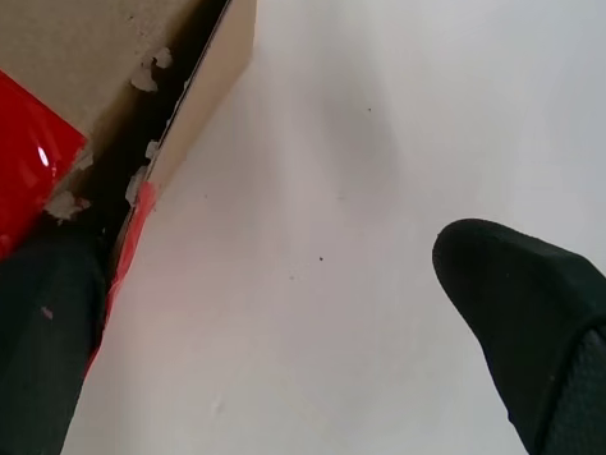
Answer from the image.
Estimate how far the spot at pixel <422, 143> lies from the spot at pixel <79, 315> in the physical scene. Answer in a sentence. Going straight from the spot at pixel <79, 315> to the spot at pixel <422, 143> covers 4.3 inches.
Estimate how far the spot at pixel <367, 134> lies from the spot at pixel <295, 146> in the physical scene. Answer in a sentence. Going straight from the spot at pixel <295, 146> to the spot at pixel <367, 134> covers 0.8 inches.
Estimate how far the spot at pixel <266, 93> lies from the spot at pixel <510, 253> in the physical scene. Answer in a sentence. Going straight from the spot at pixel <510, 253> to the spot at pixel <266, 93> covers 3.5 inches.
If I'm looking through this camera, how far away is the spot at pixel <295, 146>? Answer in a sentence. The scene depth at the spot at pixel <295, 146> is 5.8 inches.
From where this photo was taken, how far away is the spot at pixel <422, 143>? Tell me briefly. The spot at pixel <422, 143> sits 5.9 inches from the camera.
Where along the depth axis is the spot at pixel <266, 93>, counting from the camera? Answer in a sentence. Looking through the camera, the spot at pixel <266, 93> is about 5.8 inches away.
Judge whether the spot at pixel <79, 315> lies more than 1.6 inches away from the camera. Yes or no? yes
